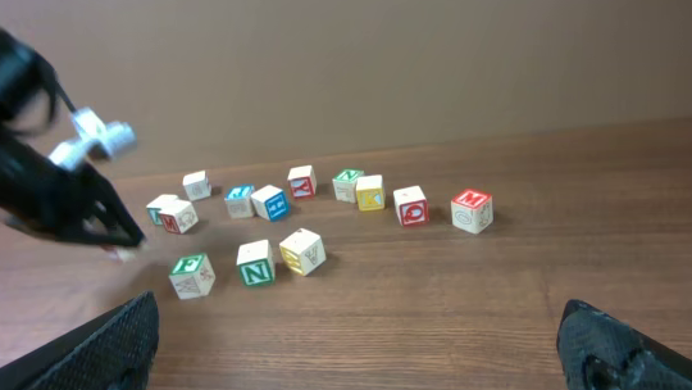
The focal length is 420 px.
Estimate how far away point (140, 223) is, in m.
0.555
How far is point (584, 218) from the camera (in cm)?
39.6
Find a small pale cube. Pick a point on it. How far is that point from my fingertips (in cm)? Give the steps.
Where the fingertips would meet: pixel (357, 319), depth ≈ 9.5 cm
Small pale cube: pixel (255, 259), depth ≈ 38.5 cm
Forward = object depth − fingertip depth = 38.5 − 9.5 = 29.0 cm
Right of the fingertips ≈ -9.5 cm
Down from the fingertips ≈ 5.1 cm
Straight-line distance = √(forward² + right² + down²) = √(29.0² + (-9.5)² + 5.1²) = 30.9 cm
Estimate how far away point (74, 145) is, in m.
0.402
